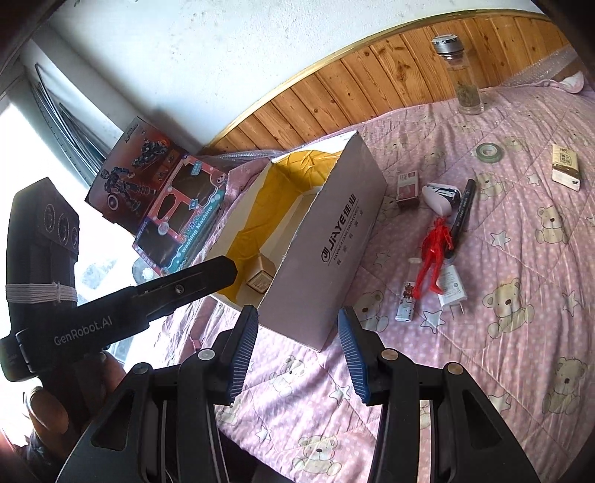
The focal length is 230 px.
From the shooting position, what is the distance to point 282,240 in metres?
0.487

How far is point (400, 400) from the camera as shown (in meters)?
0.053

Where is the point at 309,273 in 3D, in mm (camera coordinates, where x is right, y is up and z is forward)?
(14, -24, 255)

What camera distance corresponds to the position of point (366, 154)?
1.055 ft

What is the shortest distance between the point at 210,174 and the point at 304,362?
0.793m

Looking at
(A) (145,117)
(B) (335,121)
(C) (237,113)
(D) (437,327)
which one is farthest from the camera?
(A) (145,117)

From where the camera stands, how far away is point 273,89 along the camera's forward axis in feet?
1.933

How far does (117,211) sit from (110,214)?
0.038 metres

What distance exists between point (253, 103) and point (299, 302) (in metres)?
0.708

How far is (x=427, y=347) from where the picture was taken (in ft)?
0.654

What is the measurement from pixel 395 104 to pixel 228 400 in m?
0.715

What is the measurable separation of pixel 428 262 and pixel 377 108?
1.742 feet

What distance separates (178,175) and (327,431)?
3.230ft

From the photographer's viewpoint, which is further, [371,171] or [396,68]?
[396,68]

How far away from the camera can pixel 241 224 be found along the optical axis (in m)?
0.441

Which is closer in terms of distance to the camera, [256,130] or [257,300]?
[257,300]

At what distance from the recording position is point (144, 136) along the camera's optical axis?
2.412ft

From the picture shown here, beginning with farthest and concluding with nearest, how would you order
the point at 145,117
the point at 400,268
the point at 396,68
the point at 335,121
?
the point at 145,117
the point at 335,121
the point at 396,68
the point at 400,268

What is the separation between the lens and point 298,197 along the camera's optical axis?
0.528 meters

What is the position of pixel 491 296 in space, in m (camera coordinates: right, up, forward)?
(0.208, -0.048, 0.176)

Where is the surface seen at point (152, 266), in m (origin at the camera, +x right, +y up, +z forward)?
(-0.583, -0.059, 0.789)

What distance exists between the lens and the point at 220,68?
0.547m
